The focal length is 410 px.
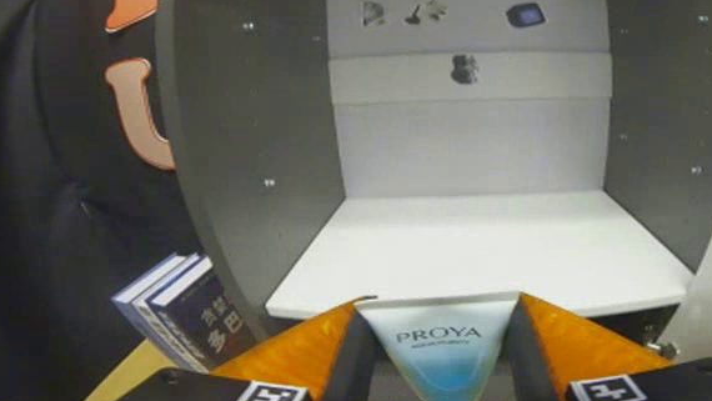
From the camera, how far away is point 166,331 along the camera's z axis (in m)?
0.502

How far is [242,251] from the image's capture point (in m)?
0.316

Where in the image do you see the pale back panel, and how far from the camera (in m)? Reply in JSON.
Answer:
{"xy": [465, 121], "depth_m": 0.493}

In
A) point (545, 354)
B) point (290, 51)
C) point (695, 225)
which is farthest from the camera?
point (290, 51)

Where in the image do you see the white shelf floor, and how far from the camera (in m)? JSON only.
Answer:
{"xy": [479, 246], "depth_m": 0.403}

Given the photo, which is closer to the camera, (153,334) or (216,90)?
(216,90)

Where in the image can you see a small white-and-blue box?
(437, 359)

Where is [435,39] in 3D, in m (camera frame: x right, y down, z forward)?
(0.092, -0.227, 0.460)

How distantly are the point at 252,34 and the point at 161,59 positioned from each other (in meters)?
0.112

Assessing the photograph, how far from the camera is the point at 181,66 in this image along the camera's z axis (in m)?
0.236

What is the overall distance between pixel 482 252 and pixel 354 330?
287 millimetres

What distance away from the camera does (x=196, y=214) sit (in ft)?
0.902

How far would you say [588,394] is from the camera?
0.070 m

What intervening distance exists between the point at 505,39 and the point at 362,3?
188mm

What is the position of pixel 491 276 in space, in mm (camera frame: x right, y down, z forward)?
(118, 81, 348)

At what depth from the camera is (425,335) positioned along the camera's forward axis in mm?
138

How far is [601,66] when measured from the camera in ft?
1.370

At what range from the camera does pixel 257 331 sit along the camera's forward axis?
1.098 feet

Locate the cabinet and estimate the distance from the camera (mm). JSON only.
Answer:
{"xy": [254, 73], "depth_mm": 326}

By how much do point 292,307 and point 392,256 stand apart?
0.401ft

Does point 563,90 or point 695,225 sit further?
point 563,90
